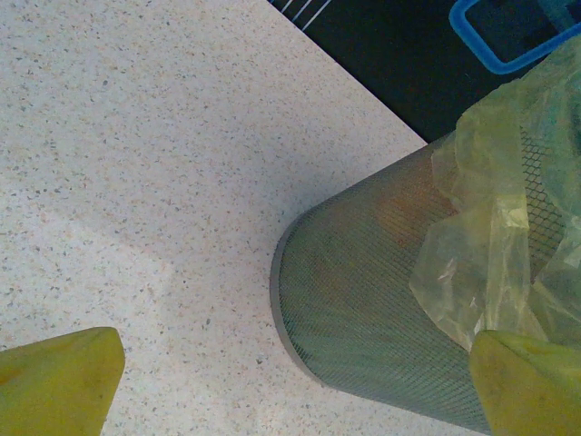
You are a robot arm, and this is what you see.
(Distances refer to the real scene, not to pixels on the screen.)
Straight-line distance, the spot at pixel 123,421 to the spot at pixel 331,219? My estimate is 22.7 cm.
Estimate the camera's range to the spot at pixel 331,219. Roughly 31.5 cm.
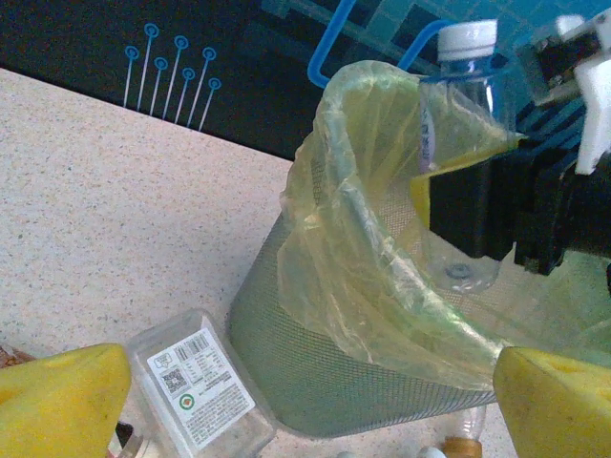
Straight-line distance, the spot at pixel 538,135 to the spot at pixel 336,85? My estimate is 55.7 cm.
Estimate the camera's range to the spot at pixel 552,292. Roughly 31.6 cm.
